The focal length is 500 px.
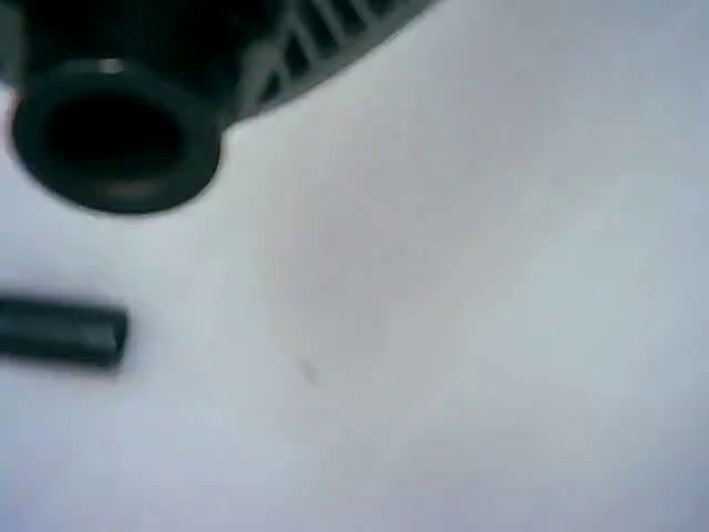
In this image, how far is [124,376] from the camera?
25.7 centimetres

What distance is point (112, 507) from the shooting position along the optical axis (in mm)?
231
